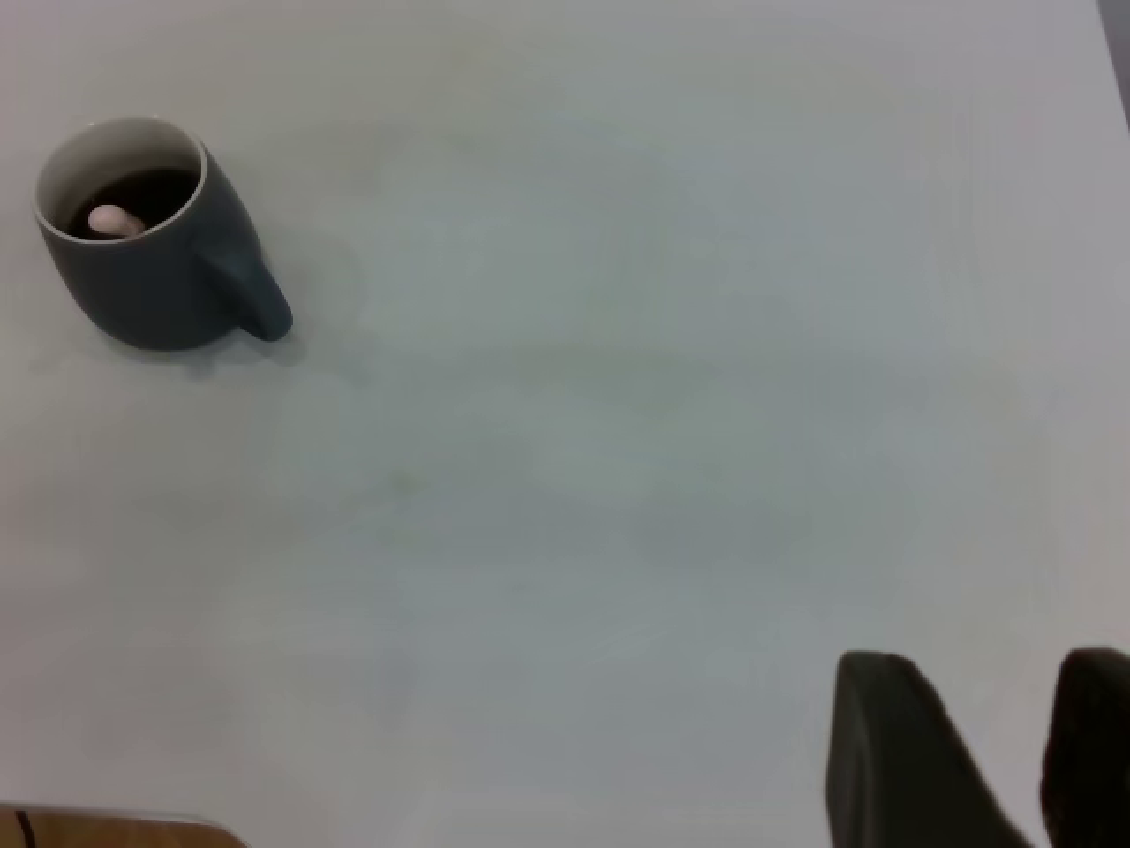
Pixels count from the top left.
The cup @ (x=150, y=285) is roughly 0.093 m across.
